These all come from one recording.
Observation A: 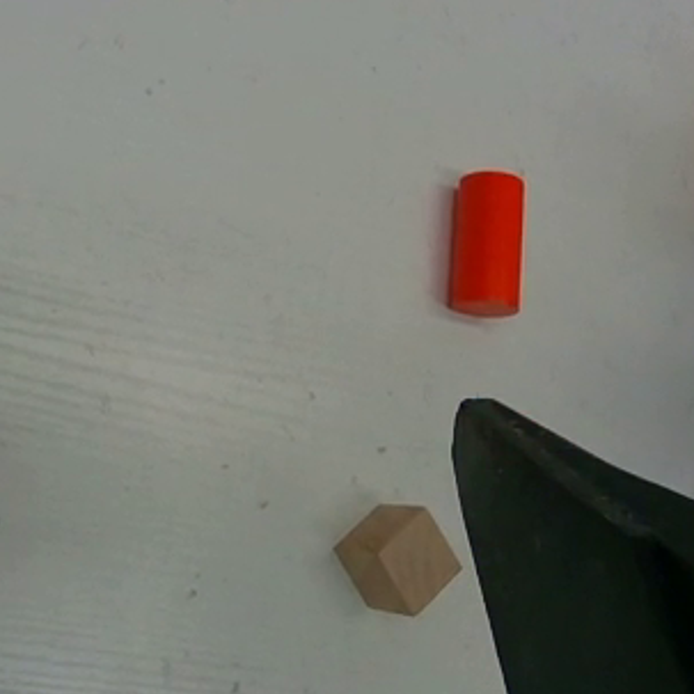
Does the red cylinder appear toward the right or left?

Right.

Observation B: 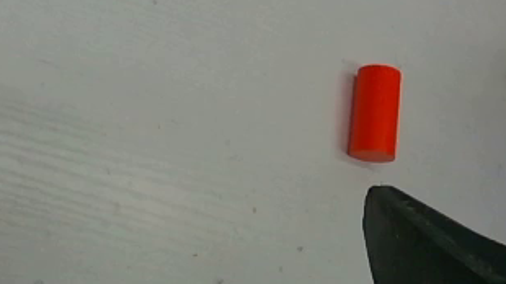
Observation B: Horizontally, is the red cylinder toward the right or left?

Right.

